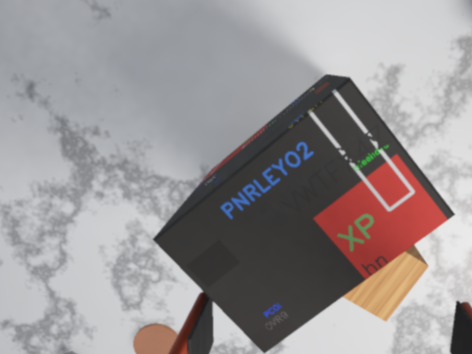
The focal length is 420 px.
How much do I need to move up or down, in my own frame, to center the gripper on the coin at (154, 343)?
1) 6.0 cm up 2) 6.0 cm down
=> 2
How much do I need to move up or down, in my own frame, to center the gripper on the box at (303, 213)?
1) 4.5 cm up 2) 4.5 cm down
=> 1
How much do I need to move up or down, in my own frame, to center the gripper on pixel (131, 151)?
1) 4.7 cm up 2) 4.7 cm down
=> 1
